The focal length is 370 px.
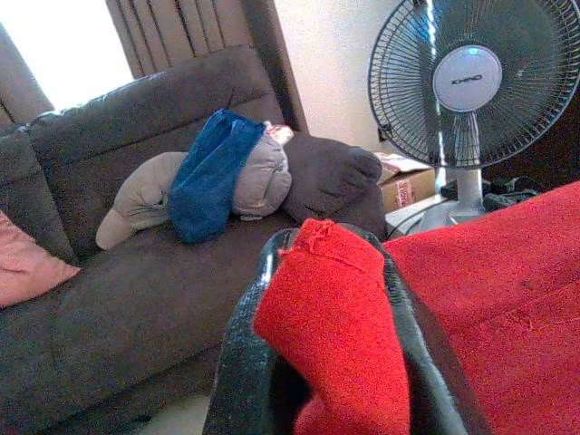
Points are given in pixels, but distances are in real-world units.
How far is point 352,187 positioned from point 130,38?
956mm

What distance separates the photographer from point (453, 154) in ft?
2.289

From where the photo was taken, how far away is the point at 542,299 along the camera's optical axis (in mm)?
89

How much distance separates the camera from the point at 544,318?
0.287 ft

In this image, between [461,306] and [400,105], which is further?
[400,105]

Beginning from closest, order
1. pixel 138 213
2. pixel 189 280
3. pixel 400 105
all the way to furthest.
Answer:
pixel 400 105 → pixel 189 280 → pixel 138 213

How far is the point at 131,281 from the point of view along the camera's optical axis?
889mm

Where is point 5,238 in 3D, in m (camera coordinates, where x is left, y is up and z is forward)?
(0.795, -0.056, 1.003)

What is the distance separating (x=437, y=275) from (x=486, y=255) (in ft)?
0.050

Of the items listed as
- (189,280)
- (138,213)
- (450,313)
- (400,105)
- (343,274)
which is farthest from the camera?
(138,213)

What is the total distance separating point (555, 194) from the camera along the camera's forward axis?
0.116 m

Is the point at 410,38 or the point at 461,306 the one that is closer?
the point at 461,306

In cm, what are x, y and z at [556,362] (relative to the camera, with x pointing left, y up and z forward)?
(-6.1, -3.3, 8.4)

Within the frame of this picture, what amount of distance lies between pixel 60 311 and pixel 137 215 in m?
0.342

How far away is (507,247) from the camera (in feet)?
0.319

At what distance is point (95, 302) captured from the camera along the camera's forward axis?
2.823 feet

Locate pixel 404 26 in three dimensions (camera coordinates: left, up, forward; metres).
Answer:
(-0.197, 0.341, 0.647)

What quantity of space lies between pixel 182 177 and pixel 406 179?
25.02 inches

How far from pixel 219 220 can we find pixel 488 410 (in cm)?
90.2

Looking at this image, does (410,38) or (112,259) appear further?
(112,259)

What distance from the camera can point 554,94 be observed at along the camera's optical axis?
0.600 meters

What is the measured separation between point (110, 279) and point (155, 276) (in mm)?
123

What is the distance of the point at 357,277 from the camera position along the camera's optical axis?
0.062 m
